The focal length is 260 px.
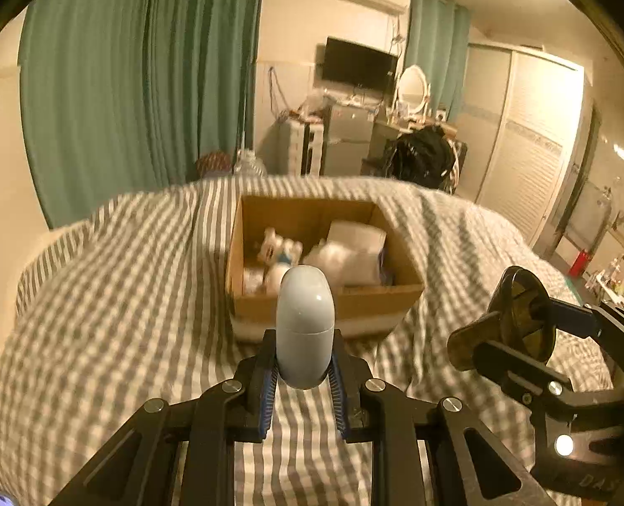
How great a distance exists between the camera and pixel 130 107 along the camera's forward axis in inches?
49.57

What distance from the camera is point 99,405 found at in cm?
12.3

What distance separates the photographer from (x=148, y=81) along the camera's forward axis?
4.612 ft

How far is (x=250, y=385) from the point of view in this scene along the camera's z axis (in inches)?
2.99

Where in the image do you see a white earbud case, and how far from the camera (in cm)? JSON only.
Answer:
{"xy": [306, 321], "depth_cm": 8.7}

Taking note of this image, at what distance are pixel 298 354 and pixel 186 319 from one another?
230 mm

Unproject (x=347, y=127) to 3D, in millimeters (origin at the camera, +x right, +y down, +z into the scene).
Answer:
(295, -1027, 1915)

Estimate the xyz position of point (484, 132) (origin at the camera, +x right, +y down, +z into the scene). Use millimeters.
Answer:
(1909, -1367, 2143)

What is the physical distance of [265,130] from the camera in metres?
2.109

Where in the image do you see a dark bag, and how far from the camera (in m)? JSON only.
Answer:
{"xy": [422, 156], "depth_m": 1.369}

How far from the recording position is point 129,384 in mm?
156

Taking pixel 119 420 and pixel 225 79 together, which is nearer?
pixel 119 420

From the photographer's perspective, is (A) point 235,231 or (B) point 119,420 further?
(A) point 235,231

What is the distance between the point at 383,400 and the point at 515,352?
7.1 cm

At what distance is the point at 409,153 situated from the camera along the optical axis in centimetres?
141.2

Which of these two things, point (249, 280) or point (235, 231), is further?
point (249, 280)

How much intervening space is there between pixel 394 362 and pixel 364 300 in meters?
0.124

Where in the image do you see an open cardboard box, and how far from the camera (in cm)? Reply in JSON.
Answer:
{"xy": [367, 303], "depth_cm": 27.1}

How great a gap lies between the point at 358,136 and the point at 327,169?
394 millimetres

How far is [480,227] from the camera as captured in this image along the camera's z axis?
0.503 m
